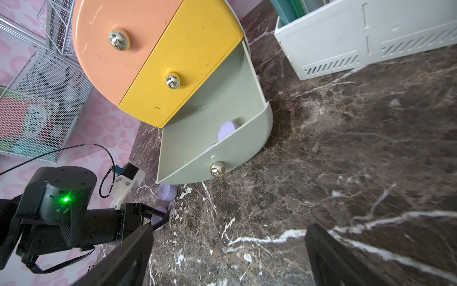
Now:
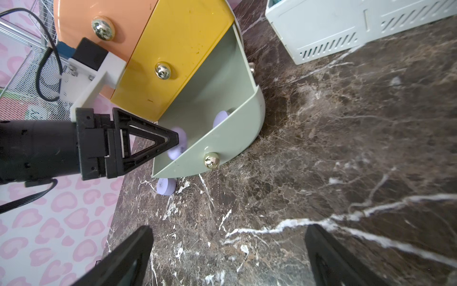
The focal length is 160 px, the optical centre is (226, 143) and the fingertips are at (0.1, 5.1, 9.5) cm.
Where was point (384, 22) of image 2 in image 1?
[385, 48]
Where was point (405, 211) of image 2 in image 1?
[405, 226]
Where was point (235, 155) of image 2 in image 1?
[239, 165]
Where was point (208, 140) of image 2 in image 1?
[215, 150]
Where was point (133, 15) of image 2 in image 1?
[148, 28]
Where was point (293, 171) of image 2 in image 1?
[297, 182]
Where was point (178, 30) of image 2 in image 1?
[191, 43]
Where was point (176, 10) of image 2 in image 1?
[189, 25]
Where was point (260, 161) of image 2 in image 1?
[265, 172]
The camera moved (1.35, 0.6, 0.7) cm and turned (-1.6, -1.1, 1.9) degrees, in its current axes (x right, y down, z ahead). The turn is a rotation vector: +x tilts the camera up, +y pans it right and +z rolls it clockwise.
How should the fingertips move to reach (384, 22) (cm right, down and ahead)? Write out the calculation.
Same point in image 1: (385, 48)
Lens distortion: small, but non-square pixels can throw off triangulation
Estimated depth ≈ 15.7 cm
Right of the camera ≈ 15.6 cm
Down from the camera ≈ -11.1 cm
From the fingertips = (right, down, depth) - fingertips = (15.6, -11.1, 15.7) - (0.1, 5.1, 9.5) = (15.5, -16.2, 6.2) cm
Between the fingers? no
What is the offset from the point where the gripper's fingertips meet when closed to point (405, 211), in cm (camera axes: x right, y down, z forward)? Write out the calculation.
Same point in image 1: (405, 226)
Lens distortion: small
Without the rotation = (405, 226) rotated by (1.6, 1.1, -1.9) degrees = (412, 216)
Parallax in x = 412 - 405 = 7 px, too small to triangulate
Estimated depth ≈ 12.6 cm
Right of the camera ≈ 14.2 cm
Down from the camera ≈ 5.0 cm
From the fingertips = (right, down, depth) - fingertips = (14.2, 5.0, 12.6) - (0.1, 5.1, 9.5) = (14.1, -0.1, 3.1) cm
Between the fingers? no
